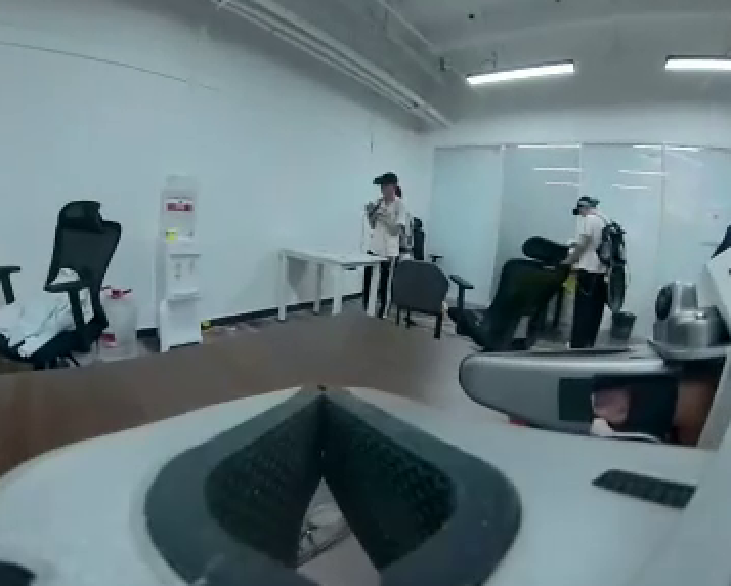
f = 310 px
| direct distance the surface at (x=578, y=169)–the surface at (x=377, y=339) | 4.1 metres |
| est. distance the surface at (x=123, y=421) to the surface at (x=127, y=232) | 2.0 metres |
| the surface at (x=408, y=7) ↔ the surface at (x=394, y=503) distance | 4.3 metres |
| the surface at (x=127, y=232) depth | 1.8 metres |
| the surface at (x=123, y=421) distance to camera | 0.4 metres |
| camera range to the surface at (x=201, y=54) | 1.8 metres |
